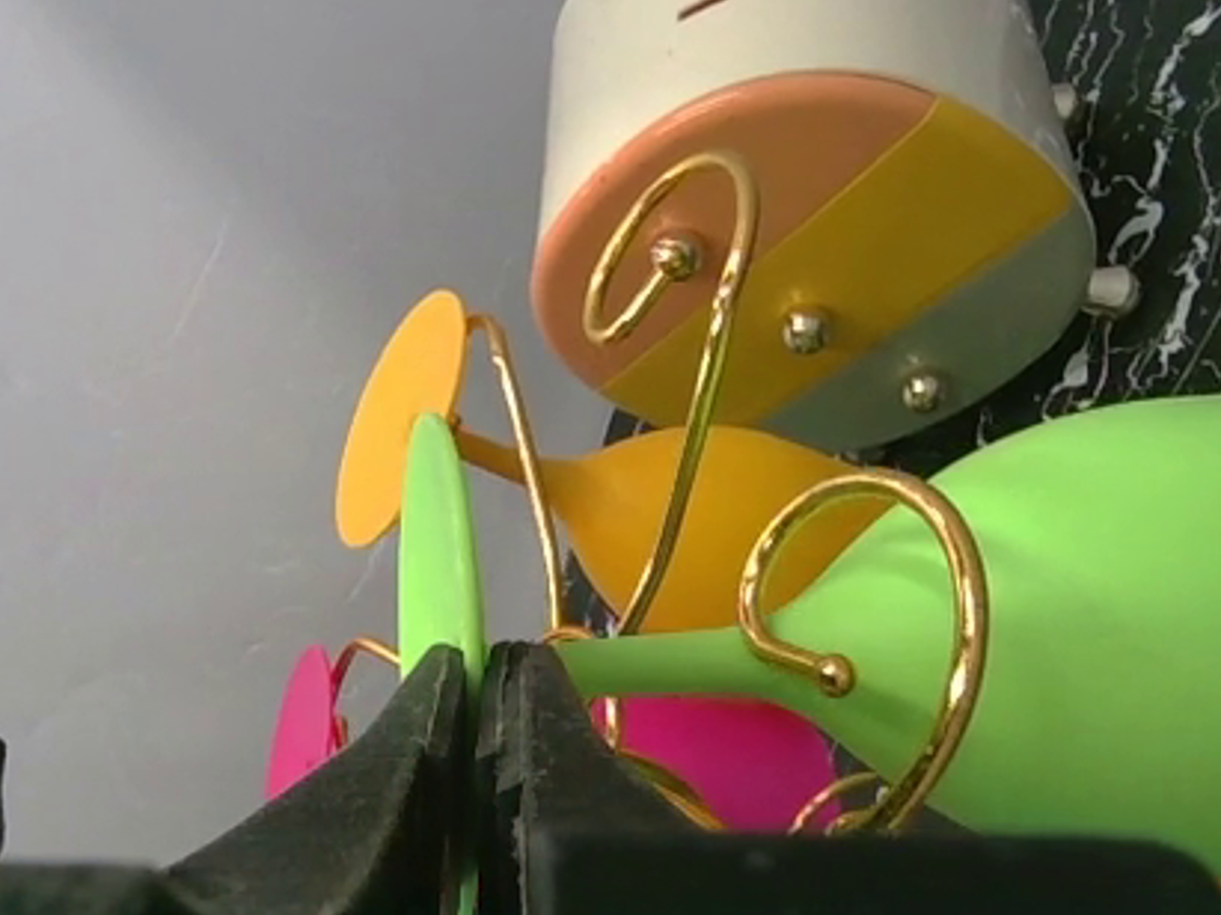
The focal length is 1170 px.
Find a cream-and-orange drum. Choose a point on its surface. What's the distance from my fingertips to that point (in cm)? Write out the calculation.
Where the fingertips would meet: at (481, 663), depth ≈ 14.9 cm
Cream-and-orange drum: at (803, 13), depth ≈ 44.1 cm
Ahead = object depth - fingertip depth = 44.1 - 14.9 = 29.2 cm
Right of the fingertips ≈ 10.6 cm
Down from the fingertips ≈ -21.3 cm
Distance = √(ahead² + right² + down²) = √(29.2² + 10.6² + (-21.3)²) = 37.7 cm
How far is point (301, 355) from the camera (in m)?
0.84
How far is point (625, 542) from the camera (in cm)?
33.8
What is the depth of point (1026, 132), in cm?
44.7
